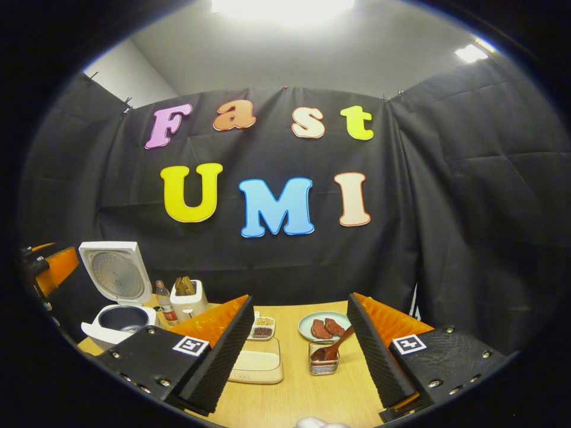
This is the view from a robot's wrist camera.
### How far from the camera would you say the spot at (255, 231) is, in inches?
33.6

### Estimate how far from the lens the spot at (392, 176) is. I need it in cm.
90.3

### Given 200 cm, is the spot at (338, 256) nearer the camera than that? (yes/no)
Yes

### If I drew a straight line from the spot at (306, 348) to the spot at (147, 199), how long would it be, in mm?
998

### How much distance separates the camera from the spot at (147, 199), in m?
0.786

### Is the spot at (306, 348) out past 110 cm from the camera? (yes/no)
No

